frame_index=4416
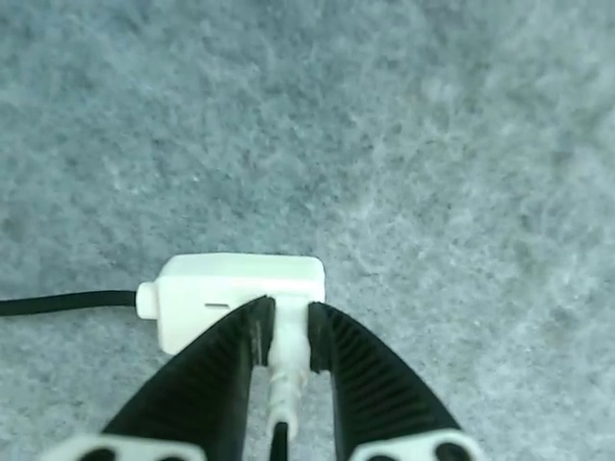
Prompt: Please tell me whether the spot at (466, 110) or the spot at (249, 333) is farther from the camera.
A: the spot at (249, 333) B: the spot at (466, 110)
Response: A

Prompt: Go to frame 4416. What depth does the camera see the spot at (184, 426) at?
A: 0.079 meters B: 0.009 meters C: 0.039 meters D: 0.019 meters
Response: A

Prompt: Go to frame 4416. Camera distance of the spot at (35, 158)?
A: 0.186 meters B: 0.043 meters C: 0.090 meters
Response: C

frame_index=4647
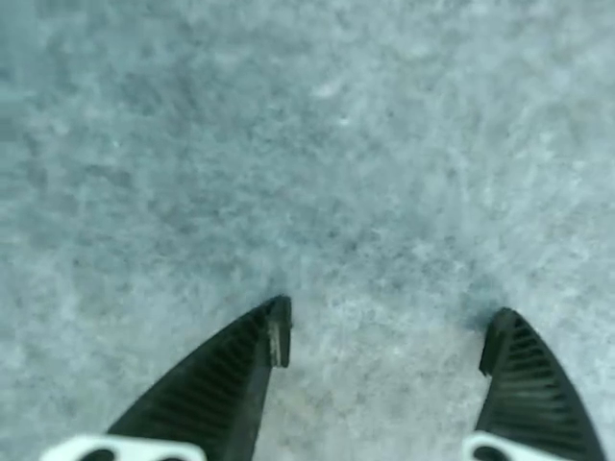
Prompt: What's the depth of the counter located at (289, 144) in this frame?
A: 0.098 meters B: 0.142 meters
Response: A

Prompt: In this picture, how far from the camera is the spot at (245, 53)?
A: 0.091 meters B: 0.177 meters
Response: A

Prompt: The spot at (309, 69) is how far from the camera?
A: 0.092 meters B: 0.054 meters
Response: A

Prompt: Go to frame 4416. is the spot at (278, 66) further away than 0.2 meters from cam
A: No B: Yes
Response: A

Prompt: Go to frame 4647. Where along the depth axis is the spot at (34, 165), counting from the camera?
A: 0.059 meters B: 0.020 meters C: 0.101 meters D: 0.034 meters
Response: C

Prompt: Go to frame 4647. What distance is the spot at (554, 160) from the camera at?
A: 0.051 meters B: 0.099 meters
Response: B

